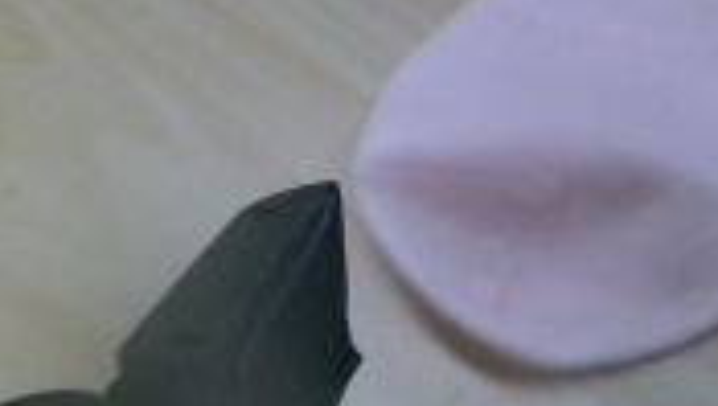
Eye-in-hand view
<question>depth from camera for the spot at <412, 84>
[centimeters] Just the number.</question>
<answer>18.7</answer>
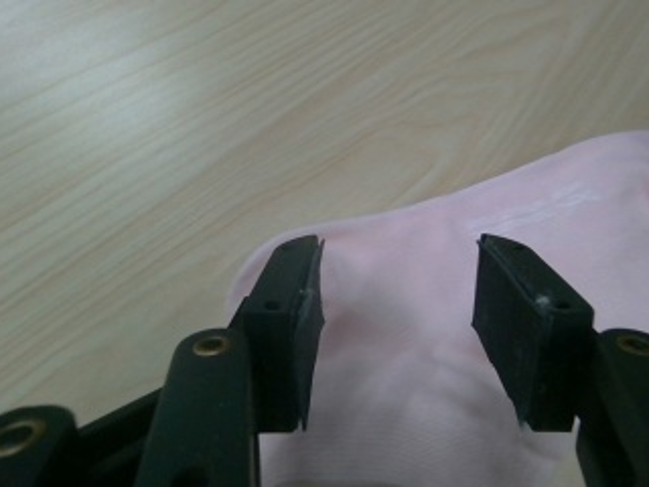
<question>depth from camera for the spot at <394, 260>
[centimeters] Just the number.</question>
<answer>14.4</answer>
